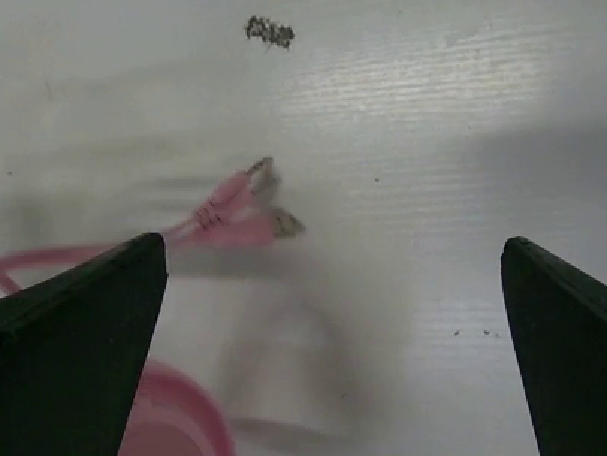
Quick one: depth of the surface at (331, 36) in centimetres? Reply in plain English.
About 26.8cm from the camera.
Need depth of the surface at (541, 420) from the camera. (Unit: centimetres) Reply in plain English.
Estimated at 11.8cm.
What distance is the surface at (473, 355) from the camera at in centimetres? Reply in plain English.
It's roughly 27.4cm from the lens.
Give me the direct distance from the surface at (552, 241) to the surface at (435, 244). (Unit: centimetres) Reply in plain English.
About 5.2cm, straight-line.
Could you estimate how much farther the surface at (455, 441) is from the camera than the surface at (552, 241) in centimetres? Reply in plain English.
The surface at (455, 441) is farther by 5.2cm.
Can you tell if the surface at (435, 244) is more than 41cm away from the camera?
No.
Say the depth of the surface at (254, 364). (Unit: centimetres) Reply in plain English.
That's 35.0cm.
